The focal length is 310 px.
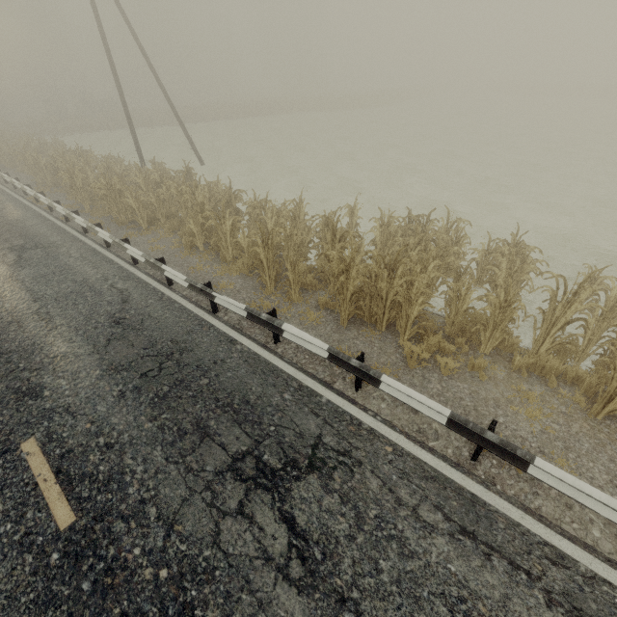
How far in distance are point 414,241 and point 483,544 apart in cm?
560

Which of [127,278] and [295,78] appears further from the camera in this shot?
[295,78]

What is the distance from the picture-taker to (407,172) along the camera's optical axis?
19.8m

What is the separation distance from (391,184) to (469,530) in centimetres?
1730

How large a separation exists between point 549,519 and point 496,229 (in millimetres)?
11113

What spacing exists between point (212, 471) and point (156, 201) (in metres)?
10.9

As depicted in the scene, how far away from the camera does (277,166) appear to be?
862 inches

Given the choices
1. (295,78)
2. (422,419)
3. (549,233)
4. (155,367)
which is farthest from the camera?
(295,78)

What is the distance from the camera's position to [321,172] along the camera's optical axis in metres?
20.3

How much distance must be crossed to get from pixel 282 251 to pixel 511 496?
23.8 feet

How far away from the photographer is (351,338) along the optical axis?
6.73 meters

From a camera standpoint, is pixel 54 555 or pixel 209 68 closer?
pixel 54 555

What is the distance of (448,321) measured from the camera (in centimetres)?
636

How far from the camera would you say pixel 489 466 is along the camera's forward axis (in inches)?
176

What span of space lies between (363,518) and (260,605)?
56.2 inches

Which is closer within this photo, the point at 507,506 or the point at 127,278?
the point at 507,506

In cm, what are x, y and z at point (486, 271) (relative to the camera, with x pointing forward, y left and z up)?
(827, -477, 100)

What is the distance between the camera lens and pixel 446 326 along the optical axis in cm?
645

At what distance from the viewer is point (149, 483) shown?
420 centimetres

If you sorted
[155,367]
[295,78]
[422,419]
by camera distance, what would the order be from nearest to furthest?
1. [422,419]
2. [155,367]
3. [295,78]

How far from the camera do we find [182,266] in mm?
9531
